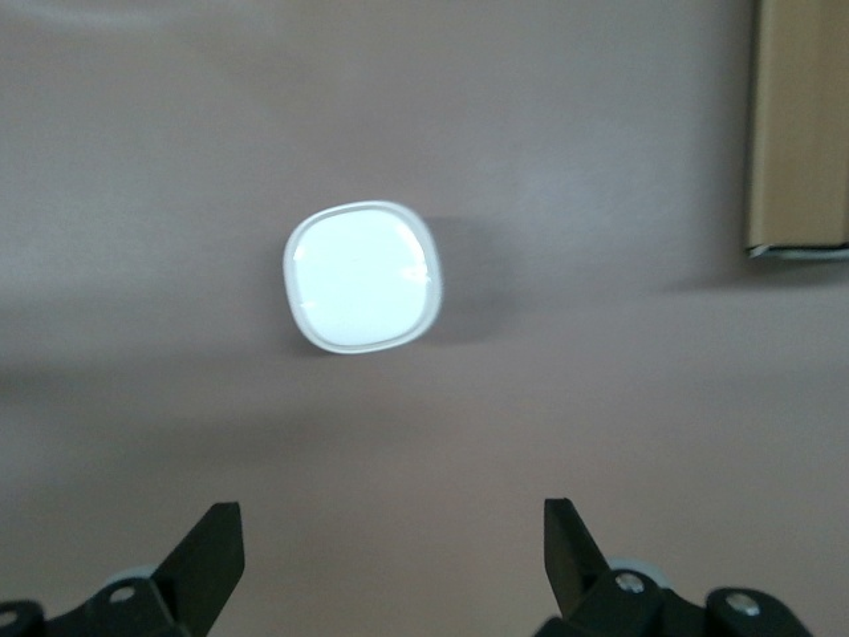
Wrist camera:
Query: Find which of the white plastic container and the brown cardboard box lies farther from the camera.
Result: The brown cardboard box.
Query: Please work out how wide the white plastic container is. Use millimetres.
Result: 135 millimetres.
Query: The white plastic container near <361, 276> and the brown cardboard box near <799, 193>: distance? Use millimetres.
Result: 479 millimetres.
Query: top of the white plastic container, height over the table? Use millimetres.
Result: 136 millimetres.
